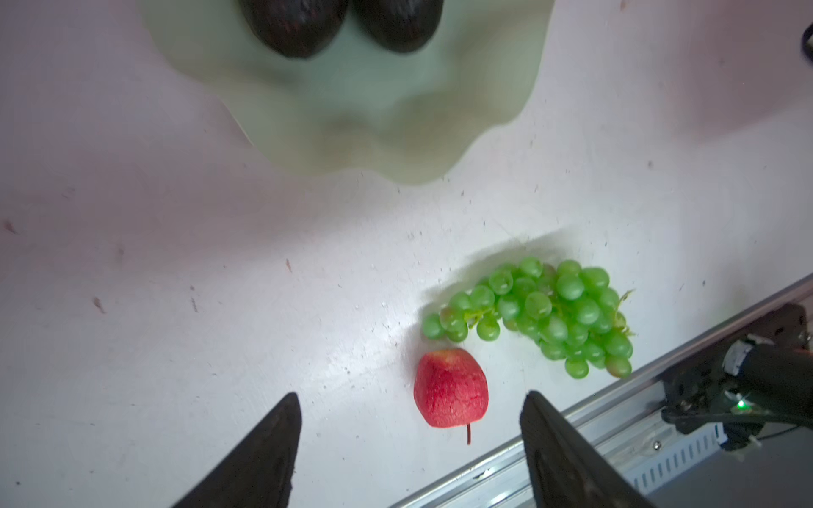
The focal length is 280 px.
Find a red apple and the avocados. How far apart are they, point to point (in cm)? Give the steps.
Red apple: pixel (451, 390), depth ≈ 19.5 cm
Avocados: pixel (294, 21), depth ≈ 15.5 cm
Difference in the image plane ≈ 22.6 cm
Depth difference = 19.5 - 15.5 = 4.0 cm
Distance = √(difference in the image plane² + depth difference²) = √(22.6² + 4.0²) = 23.0 cm
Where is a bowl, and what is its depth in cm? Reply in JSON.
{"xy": [396, 114], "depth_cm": 21.2}
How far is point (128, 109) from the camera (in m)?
0.183
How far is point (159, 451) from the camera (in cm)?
20.3
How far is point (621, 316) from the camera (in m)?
0.237
